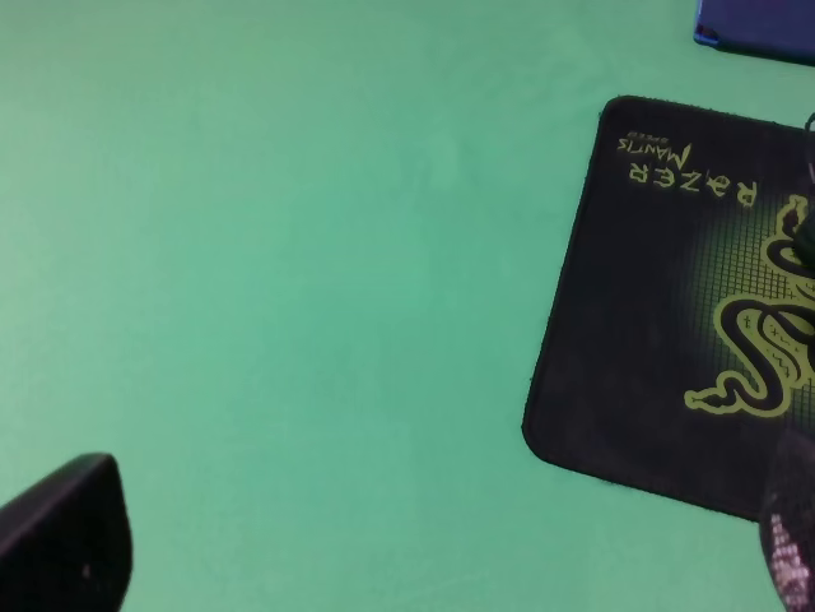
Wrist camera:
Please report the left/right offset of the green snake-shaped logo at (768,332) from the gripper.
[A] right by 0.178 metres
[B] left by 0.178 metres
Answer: [A] right by 0.178 metres
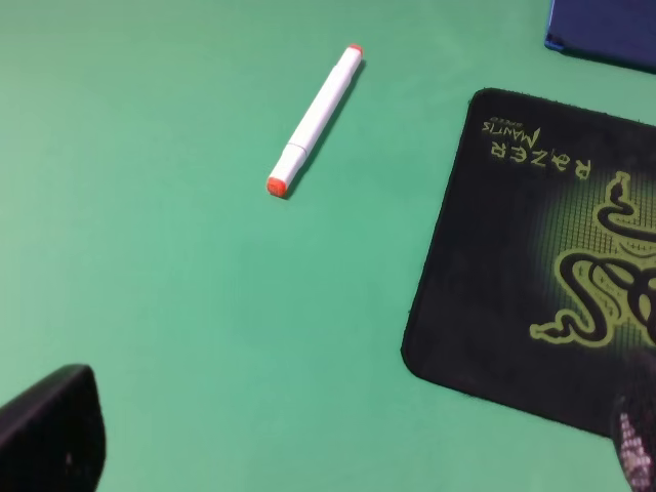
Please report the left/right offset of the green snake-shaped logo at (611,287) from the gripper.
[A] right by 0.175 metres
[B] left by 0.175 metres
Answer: [A] right by 0.175 metres
